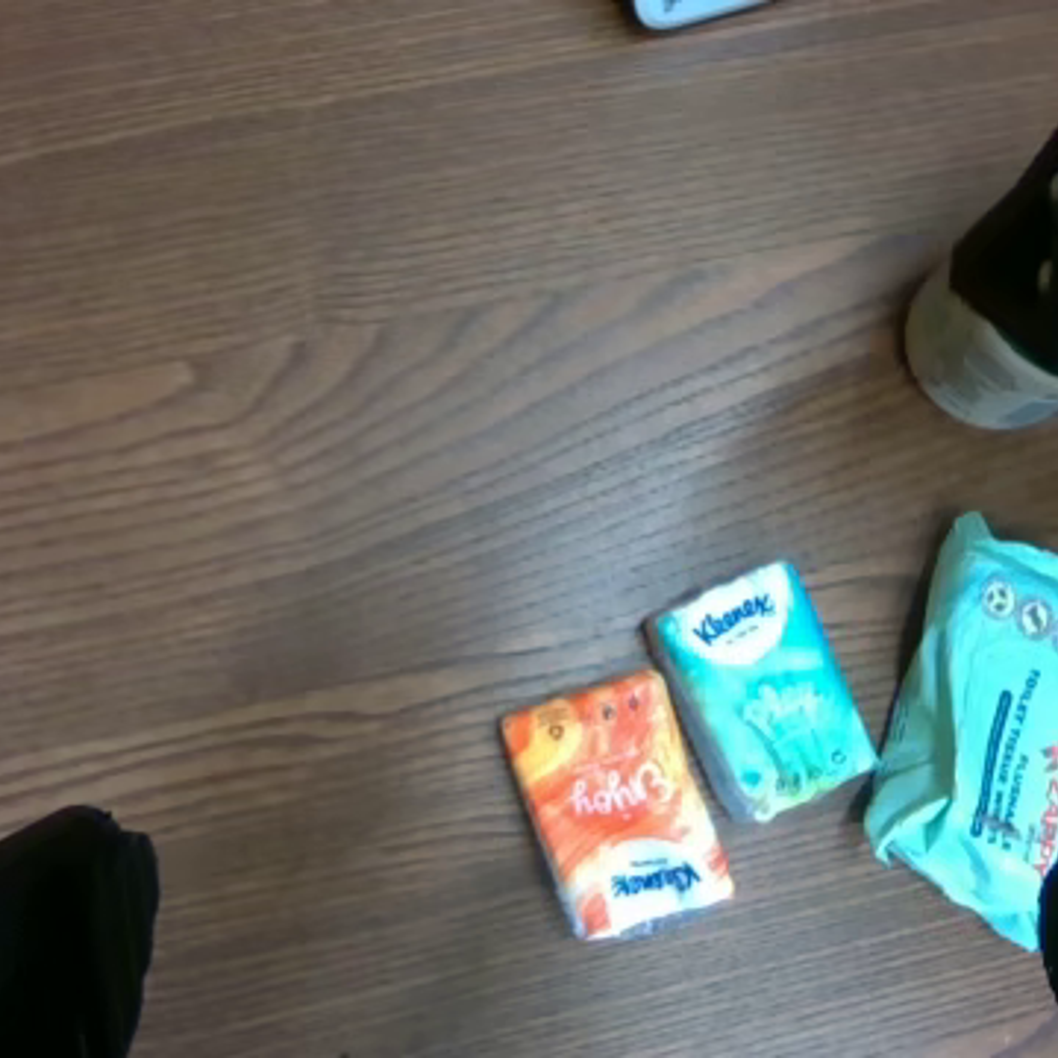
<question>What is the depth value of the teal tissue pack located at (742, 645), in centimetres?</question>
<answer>Maybe 30.3 cm.</answer>
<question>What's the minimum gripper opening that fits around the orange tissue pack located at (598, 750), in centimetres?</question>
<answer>Close to 5.0 cm.</answer>
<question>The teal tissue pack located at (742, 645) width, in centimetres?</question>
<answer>My estimate is 5.2 cm.</answer>
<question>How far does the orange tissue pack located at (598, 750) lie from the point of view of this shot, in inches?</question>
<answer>Depth: 11.5 in.</answer>
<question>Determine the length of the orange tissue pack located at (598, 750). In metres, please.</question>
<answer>Roughly 0.074 m.</answer>
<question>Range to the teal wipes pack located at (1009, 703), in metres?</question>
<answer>It's 0.315 m away.</answer>
